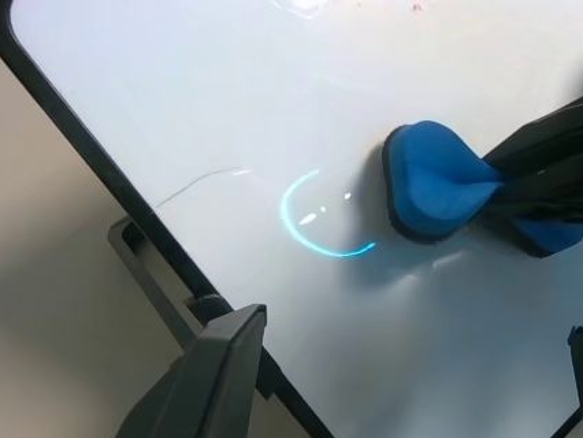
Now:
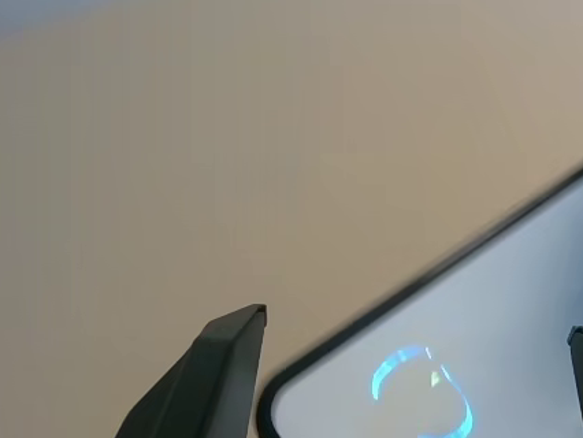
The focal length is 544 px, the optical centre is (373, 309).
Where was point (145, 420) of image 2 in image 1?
on the gripper
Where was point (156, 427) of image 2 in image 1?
on the gripper
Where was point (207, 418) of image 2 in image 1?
on the gripper
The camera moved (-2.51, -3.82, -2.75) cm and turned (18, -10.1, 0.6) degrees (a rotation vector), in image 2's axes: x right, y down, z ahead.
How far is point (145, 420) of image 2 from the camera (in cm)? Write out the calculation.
Match in image 1: it moves with the camera, so can't triangulate
Depth by eye ~ 8.3 cm
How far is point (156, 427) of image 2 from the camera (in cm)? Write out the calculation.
Match in image 1: it moves with the camera, so can't triangulate
Depth by eye ~ 8.1 cm
